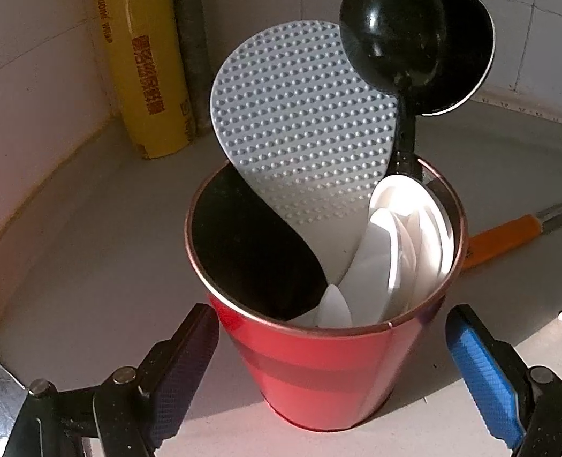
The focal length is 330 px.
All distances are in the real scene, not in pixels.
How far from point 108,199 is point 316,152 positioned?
35.8 cm

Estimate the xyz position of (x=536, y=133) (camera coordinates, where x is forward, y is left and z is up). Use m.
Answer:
(0.399, -0.412, 0.159)

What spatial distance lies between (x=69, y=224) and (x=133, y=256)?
13.3 centimetres

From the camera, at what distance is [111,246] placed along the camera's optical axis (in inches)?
13.07

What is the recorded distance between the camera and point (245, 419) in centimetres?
20.4

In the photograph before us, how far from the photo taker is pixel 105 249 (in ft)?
1.08

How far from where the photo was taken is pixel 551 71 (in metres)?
0.33

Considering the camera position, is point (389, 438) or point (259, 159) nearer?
point (259, 159)

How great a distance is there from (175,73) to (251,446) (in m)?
0.41

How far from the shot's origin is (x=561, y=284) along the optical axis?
237 mm

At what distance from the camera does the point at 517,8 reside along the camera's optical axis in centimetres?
29.3

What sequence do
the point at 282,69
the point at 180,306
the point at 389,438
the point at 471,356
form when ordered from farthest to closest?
the point at 180,306 → the point at 389,438 → the point at 282,69 → the point at 471,356

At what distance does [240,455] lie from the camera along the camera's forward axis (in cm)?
18.5

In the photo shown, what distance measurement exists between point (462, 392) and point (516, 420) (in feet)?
0.58

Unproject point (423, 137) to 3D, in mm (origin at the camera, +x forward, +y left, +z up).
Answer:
(429, -204, 133)

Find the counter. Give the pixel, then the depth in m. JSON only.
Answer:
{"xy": [63, 259], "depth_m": 0.323}

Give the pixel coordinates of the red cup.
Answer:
(326, 354)

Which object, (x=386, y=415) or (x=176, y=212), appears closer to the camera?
(x=386, y=415)

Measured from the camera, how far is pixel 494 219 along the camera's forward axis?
0.31 meters
